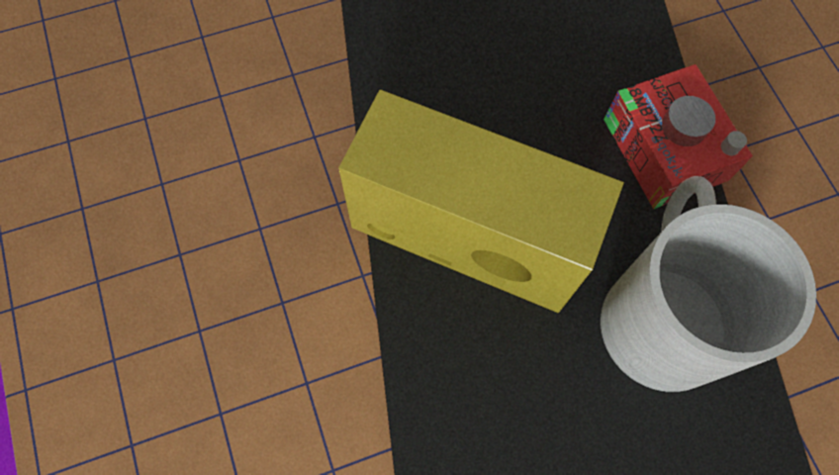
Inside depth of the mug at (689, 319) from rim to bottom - 4.1 inches
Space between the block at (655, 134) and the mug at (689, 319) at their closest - 0.4 inches
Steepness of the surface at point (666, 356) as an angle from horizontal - 90°
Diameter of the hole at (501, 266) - 1.6 inches
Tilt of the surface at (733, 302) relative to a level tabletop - 89°
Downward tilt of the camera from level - 69°
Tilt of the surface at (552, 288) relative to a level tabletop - 90°
